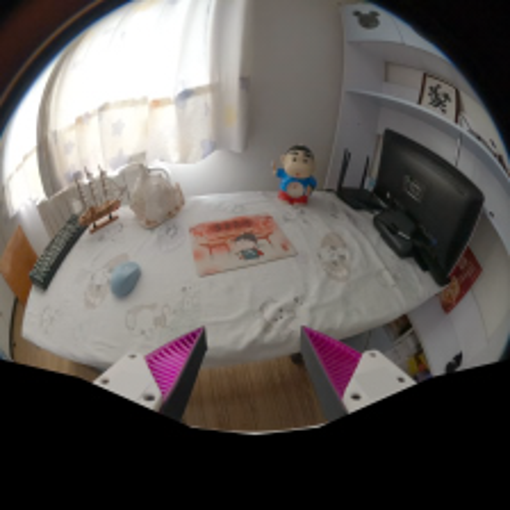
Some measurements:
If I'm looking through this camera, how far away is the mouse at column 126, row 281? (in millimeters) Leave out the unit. 377
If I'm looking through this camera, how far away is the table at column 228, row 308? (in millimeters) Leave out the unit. 395
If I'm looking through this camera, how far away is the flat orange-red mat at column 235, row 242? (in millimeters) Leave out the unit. 538
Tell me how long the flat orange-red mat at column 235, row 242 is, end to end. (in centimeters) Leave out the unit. 26.1
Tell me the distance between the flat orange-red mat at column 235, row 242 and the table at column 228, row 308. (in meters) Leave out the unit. 0.202
